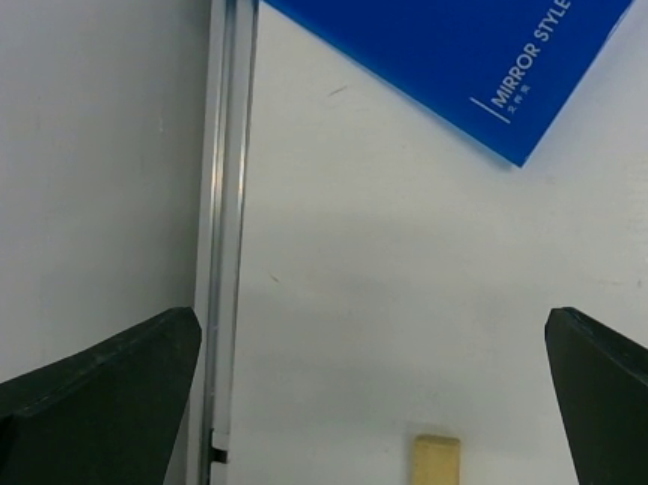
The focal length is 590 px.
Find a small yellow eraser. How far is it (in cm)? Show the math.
Position in the image: (434, 470)
Edges: (409, 471), (460, 473)
Size in the image = √((460 − 409)² + (473 − 471)²) = 51 px
Actual size ≈ 2.4 cm
Distance = focal length × actual size ÷ size in the image = 590 × 2.4 ÷ 51 = 27.8 cm
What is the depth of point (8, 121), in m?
0.301
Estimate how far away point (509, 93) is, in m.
0.258
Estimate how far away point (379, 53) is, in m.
0.285
